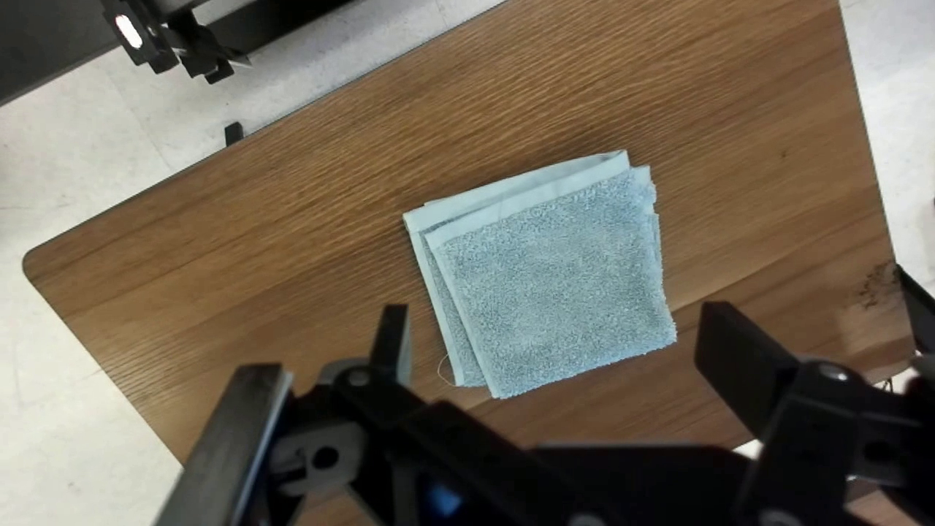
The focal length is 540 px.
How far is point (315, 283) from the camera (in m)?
0.428
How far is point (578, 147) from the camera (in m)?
0.414
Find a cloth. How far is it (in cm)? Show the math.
Pixel: (562, 284)
Endpoints: (435, 311), (660, 238)
Size in the image = sqrt((660 - 435)^2 + (311 - 238)^2) = 237 px
True size ≈ 18.8 cm
Depth = focal length * true size / size in the image = 540 * 18.8 / 237 = 42.8 cm
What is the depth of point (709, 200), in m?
0.437
